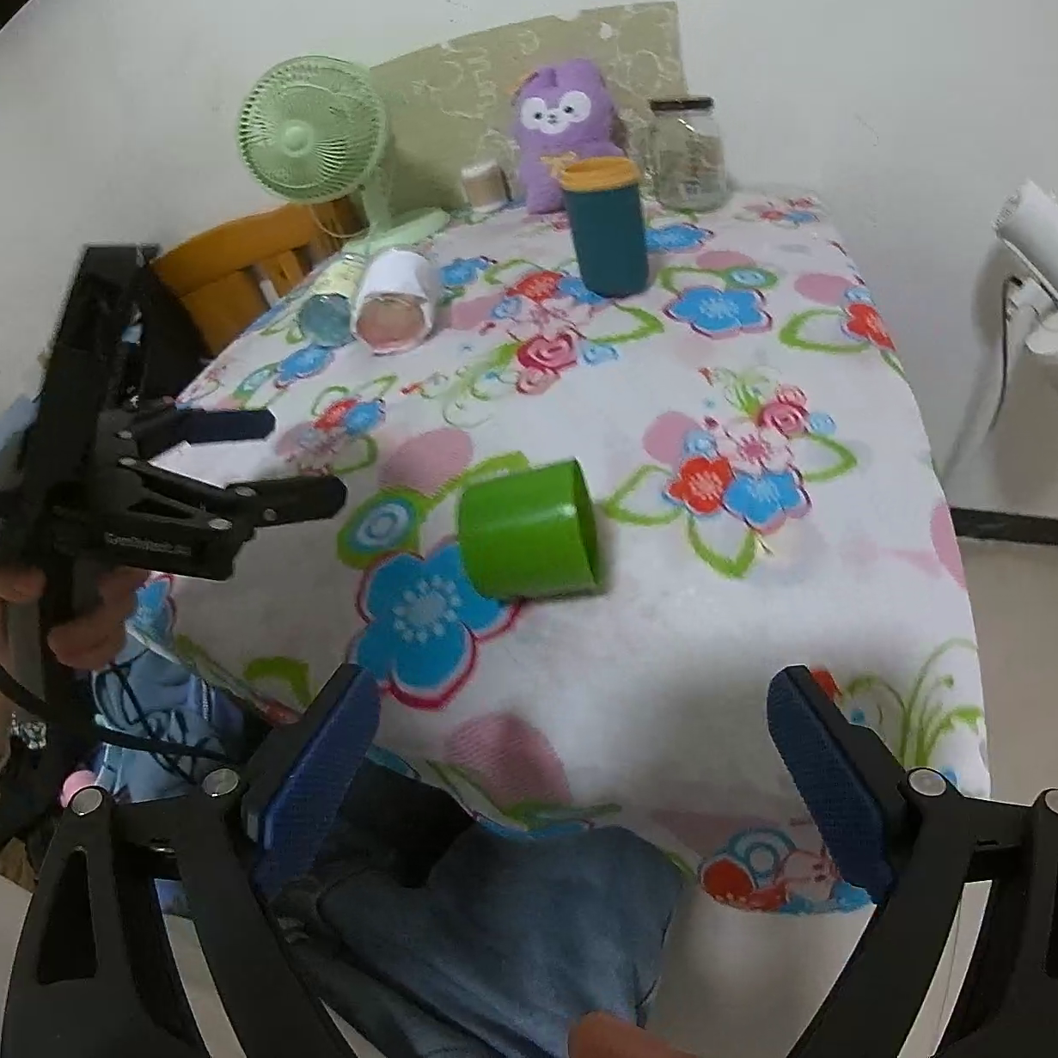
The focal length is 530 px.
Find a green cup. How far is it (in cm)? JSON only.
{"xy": [525, 528], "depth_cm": 19.0}
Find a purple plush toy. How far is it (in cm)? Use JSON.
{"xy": [564, 120], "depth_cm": 51.1}
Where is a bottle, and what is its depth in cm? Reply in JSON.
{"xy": [688, 148], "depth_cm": 47.1}
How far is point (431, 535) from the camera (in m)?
0.260
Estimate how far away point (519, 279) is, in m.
0.455
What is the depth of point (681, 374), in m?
0.310
